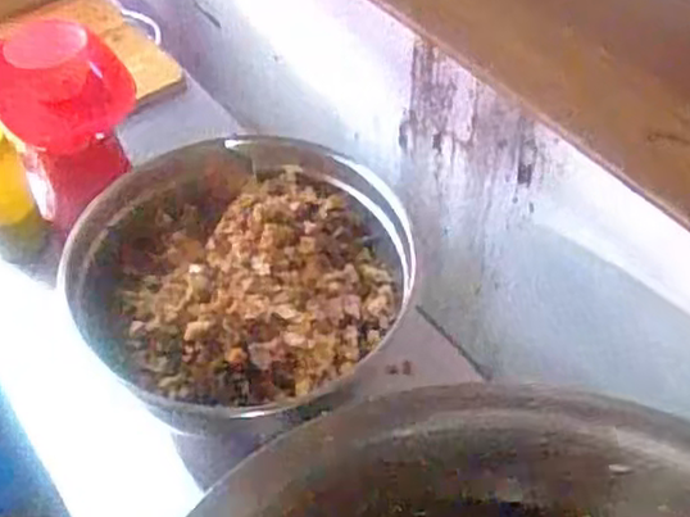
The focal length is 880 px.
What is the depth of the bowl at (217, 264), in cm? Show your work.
Edge pixels: (58, 278), (417, 278)
Real size ≈ 33.5 cm
Size in the image = 417 - 58 = 359 px
Distance from the camera = focal length * real size / size in the image = 880 * 33.5 / 359 = 82.1 cm
